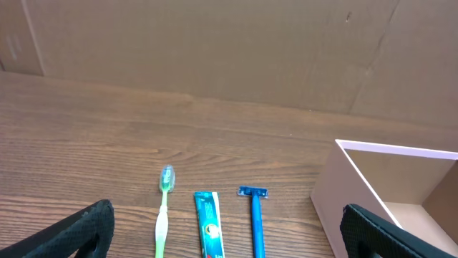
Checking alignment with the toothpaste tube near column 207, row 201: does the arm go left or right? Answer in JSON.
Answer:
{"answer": "left"}
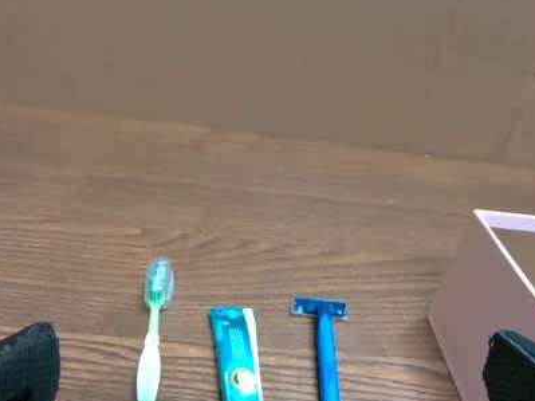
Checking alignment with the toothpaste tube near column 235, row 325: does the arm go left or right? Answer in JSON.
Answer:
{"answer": "left"}
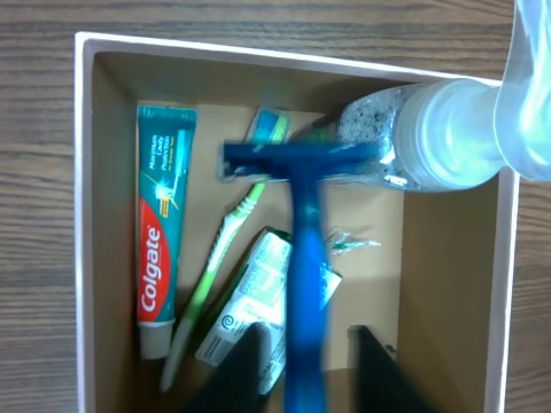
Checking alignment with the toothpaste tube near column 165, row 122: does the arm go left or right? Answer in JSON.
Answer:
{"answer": "left"}
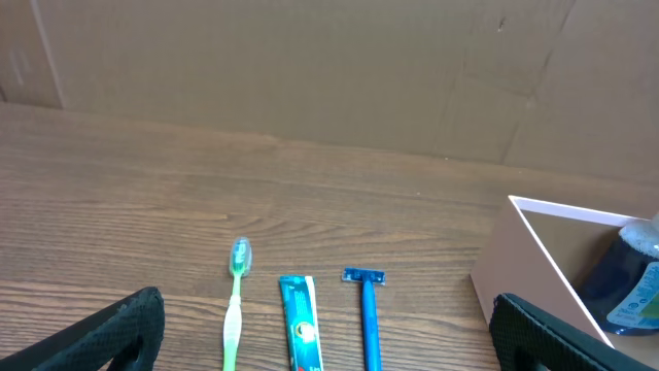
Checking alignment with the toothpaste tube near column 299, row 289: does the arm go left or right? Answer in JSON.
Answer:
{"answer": "left"}
